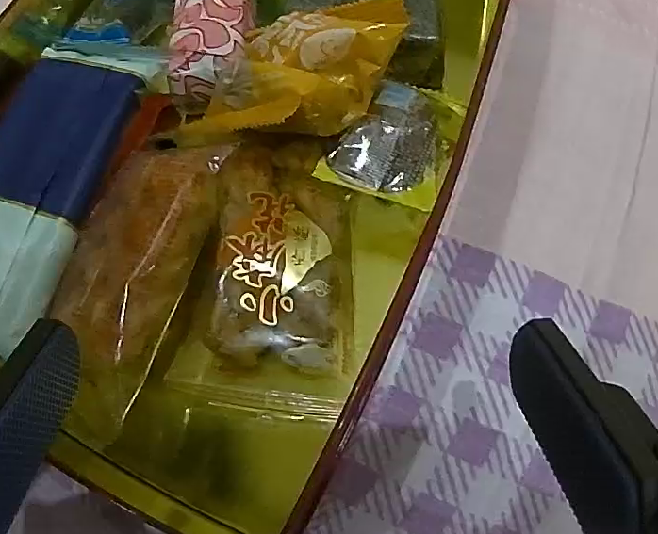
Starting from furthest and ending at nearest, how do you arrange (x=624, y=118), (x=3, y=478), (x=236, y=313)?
(x=624, y=118), (x=236, y=313), (x=3, y=478)

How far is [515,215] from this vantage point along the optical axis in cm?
19.0

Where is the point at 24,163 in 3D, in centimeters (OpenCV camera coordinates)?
(-9.8, -3.0, 16.7)

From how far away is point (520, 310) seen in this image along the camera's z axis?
17.2cm

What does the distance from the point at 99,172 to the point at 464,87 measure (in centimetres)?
13.5

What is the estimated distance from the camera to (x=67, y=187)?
0.163 metres

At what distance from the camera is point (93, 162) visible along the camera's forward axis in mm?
166

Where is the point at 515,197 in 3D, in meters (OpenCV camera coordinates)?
(0.064, -0.022, 0.192)

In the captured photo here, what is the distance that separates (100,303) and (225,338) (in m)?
0.038

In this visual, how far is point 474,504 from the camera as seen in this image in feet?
0.508

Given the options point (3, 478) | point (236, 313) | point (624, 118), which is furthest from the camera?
point (624, 118)

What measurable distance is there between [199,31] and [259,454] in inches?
5.43

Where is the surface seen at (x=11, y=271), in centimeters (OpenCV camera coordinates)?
(-9.3, 0.5, 15.5)

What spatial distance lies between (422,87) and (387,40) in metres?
0.038

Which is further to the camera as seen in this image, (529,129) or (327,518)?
(529,129)

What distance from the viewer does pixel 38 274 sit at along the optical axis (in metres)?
0.155

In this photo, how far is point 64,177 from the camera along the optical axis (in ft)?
0.537

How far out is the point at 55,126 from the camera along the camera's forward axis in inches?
6.71

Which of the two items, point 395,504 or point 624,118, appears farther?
point 624,118

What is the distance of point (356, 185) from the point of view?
16.7 cm

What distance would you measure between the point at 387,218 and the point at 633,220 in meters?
0.092

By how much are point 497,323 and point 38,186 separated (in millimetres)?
146

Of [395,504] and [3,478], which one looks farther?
[395,504]
